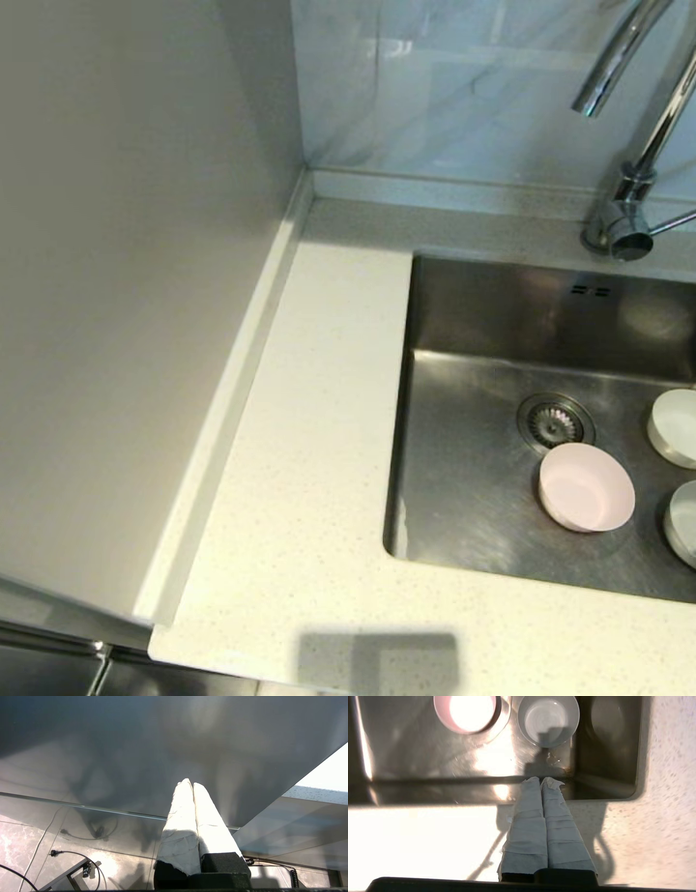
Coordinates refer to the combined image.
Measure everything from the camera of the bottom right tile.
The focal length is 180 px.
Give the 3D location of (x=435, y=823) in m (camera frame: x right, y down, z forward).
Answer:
(-0.097, 0.031, 0.192)

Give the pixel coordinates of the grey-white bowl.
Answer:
[548, 720]

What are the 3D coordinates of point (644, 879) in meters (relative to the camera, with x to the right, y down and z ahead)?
(0.143, 0.099, 0.205)

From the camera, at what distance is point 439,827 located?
0.635ft

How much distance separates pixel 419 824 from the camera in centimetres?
19.3

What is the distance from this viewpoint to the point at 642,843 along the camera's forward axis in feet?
0.659

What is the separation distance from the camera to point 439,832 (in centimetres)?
19.4

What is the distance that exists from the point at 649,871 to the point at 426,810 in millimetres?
267

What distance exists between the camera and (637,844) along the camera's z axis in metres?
0.201

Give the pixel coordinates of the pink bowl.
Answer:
(466, 713)

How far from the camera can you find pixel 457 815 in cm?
19.2

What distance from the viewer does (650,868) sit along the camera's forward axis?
0.666 ft

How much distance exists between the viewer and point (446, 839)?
195 millimetres
